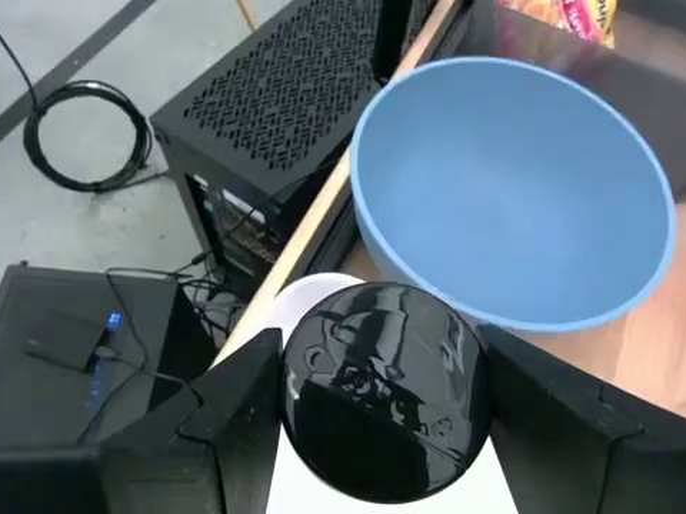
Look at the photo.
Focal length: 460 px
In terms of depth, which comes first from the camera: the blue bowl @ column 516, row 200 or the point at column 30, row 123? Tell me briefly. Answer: The blue bowl @ column 516, row 200, I think.
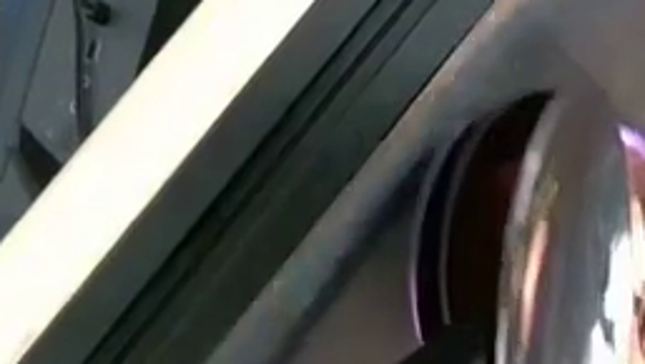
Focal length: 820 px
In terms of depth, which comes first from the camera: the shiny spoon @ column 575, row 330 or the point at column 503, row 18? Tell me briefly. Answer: The shiny spoon @ column 575, row 330, I think.
